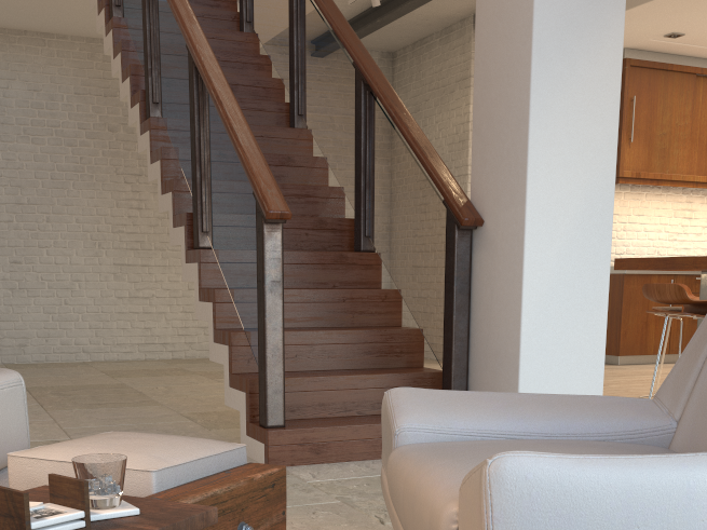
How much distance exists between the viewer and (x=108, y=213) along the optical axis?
905 cm

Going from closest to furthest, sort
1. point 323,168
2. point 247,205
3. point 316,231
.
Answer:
point 247,205 → point 316,231 → point 323,168

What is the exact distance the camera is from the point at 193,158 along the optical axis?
490 cm

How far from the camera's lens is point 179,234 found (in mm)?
5162

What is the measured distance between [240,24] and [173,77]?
187 centimetres

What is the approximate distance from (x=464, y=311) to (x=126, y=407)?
8.06ft

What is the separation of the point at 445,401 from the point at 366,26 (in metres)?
6.92

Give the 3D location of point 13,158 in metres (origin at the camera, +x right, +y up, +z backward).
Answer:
(-2.99, 0.90, -8.74)

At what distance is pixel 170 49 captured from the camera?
5.45 m

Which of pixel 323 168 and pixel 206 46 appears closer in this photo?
pixel 206 46

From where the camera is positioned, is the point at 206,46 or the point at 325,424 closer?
the point at 325,424

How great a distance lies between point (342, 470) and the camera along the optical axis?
151 inches

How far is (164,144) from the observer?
5750 millimetres

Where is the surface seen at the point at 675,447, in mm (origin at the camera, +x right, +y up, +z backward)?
(721, -400, -2064)

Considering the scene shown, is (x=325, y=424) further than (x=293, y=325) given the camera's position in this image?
No

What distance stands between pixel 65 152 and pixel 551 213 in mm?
6014

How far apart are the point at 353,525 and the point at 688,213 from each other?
7.84 metres

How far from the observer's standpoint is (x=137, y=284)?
9146mm

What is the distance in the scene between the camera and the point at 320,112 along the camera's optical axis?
5.87 m

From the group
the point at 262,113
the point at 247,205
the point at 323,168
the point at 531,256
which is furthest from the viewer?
the point at 262,113

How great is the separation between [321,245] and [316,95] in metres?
1.05

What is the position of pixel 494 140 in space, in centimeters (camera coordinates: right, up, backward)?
(60, 51, -421)

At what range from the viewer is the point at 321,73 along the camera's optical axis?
5856mm
